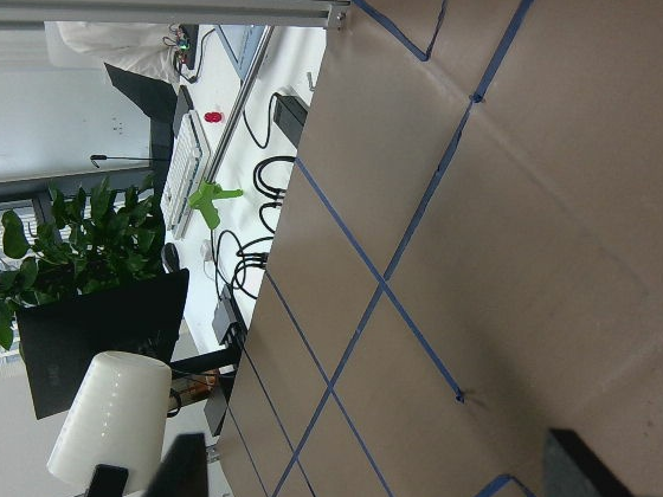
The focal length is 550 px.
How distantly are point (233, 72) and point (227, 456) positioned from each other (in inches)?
35.99

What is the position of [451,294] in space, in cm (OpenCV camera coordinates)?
(12.0, 4.6, 54.8)

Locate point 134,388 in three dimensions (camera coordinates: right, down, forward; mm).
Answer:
(-141, 100, 394)

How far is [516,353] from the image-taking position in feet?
1.610

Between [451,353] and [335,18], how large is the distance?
0.379 m

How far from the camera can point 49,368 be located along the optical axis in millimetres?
1116

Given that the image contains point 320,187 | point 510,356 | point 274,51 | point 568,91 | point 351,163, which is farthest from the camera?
point 274,51

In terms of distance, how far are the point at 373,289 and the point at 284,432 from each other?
0.468 meters

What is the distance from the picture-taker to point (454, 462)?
599 millimetres

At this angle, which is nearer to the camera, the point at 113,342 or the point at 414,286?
the point at 414,286

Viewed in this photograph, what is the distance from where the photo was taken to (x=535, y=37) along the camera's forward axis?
0.414 m

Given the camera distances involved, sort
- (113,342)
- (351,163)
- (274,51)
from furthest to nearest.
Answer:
1. (113,342)
2. (274,51)
3. (351,163)

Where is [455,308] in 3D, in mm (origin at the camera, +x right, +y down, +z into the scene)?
(124, 60, 549)

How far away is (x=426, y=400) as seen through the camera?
618 millimetres

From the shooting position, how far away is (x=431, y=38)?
1.659 ft

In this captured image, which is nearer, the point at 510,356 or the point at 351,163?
the point at 510,356

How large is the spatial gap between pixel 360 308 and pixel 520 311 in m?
0.256

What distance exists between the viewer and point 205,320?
5.013ft

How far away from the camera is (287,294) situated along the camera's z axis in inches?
34.65

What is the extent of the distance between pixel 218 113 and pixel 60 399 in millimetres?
730

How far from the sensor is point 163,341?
49.12 inches

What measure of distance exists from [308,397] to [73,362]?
0.556 metres

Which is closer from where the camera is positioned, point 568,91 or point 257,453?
point 568,91
